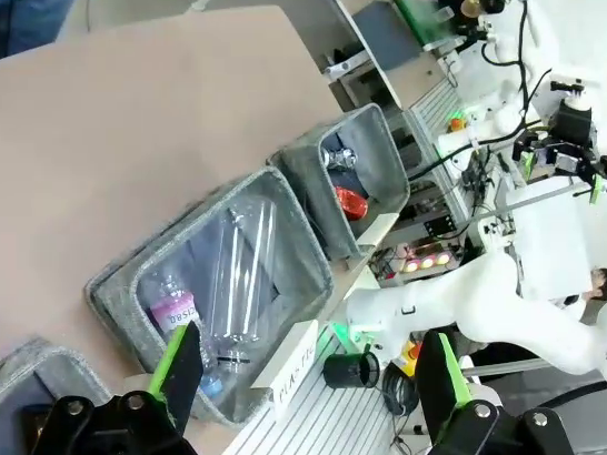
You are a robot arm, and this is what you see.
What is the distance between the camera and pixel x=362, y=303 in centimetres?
92.5 cm

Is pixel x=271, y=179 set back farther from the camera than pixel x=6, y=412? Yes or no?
Yes

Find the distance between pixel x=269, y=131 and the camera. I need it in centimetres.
71.6 cm

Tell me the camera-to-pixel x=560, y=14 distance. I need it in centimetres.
206.1 cm

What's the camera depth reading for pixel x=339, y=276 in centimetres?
73.5 cm

